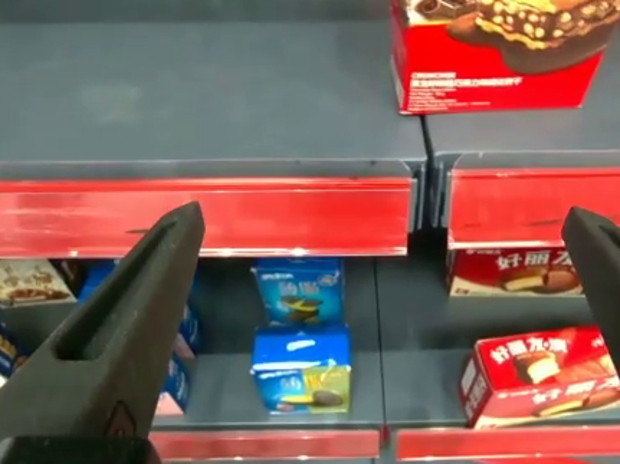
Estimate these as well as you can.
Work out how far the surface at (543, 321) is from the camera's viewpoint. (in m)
The depth is 0.596 m.
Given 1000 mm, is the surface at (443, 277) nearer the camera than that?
yes
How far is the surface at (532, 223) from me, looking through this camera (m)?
The surface at (532, 223) sits about 0.223 m away.
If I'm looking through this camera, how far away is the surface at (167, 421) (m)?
Its depth is about 0.560 m.
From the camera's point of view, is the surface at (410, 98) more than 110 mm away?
yes
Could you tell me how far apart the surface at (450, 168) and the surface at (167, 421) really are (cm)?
Straight line: 48.1 cm.
